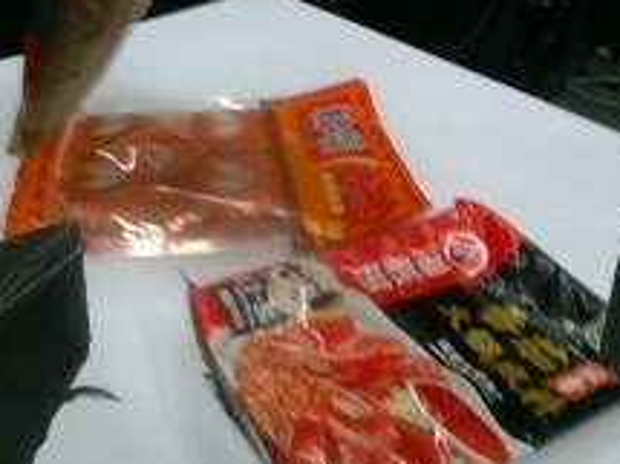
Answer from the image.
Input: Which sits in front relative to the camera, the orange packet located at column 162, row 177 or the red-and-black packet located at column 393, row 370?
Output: the red-and-black packet
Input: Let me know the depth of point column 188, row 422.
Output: 11.4 inches, roughly.
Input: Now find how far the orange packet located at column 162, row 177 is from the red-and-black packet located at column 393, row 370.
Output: ~7.8 inches
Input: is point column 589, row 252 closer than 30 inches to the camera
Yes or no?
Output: yes
